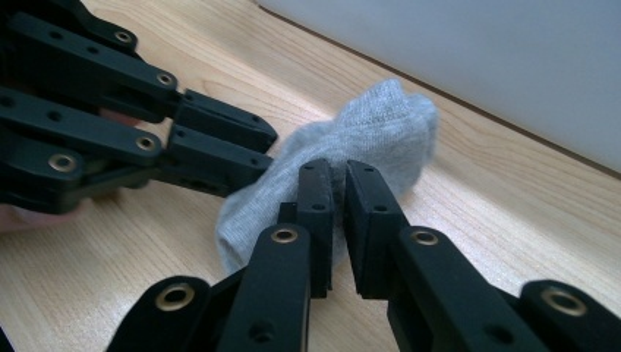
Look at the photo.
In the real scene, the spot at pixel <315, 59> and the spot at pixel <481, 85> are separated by nine centimetres, point to point.
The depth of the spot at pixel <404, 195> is fourteen centimetres.
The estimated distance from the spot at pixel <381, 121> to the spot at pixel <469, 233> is seven centimetres.
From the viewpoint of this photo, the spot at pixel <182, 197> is fifteen centimetres away.
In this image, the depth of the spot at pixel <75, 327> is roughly twelve centimetres.
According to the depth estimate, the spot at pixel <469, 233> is thirteen centimetres from the camera.
